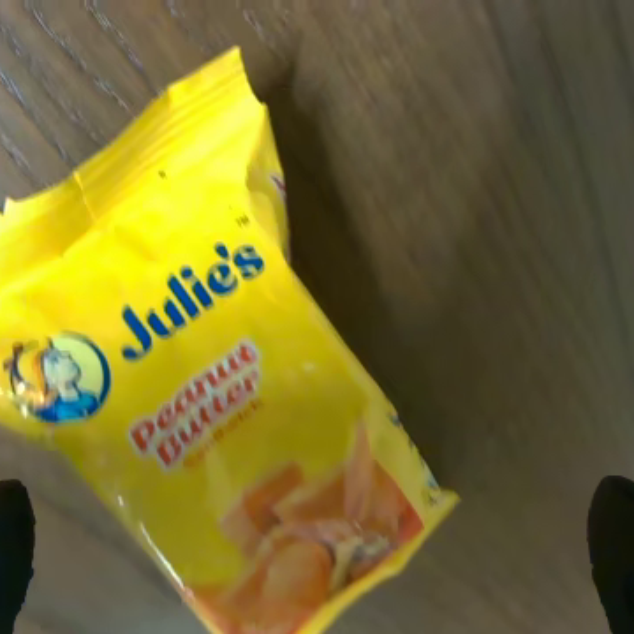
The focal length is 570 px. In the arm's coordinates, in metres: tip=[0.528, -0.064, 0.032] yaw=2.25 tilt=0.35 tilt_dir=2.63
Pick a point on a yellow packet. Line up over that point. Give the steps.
Yellow packet: pixel (185, 405)
Going straight down, the gripper lands at: (284, 489)
Gap right in the picture ≈ -0.017 m
Gap up in the picture ≈ 0.022 m
Picture right, in the arm's axes = (cos(yaw), sin(yaw)) = (cos(2.25), sin(2.25)) = (-0.628, 0.778)
Picture up, in the arm's axes = (-sin(yaw), cos(yaw)) = (-0.778, -0.628)
Move = gap right × picture right + gap up × picture up = -0.017 × (-0.628, 0.778) + 0.022 × (-0.778, -0.628) = (-0.006, -0.027) m
New position = tip + move = (0.528, -0.064) + (-0.006, -0.027) = (0.522, -0.091) m
Distance to move = √((-0.006)² + (-0.027)²) = 0.028 m
Lined up already (within 0.02 m)? 0.028 ≥ 0.02, so no
